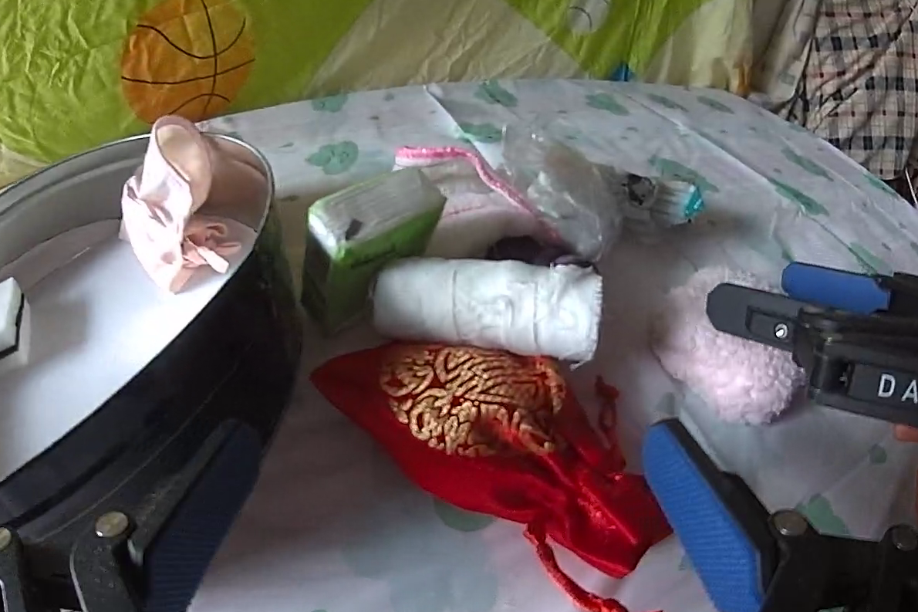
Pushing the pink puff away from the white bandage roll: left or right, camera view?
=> Right
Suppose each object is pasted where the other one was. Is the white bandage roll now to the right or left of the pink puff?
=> Right
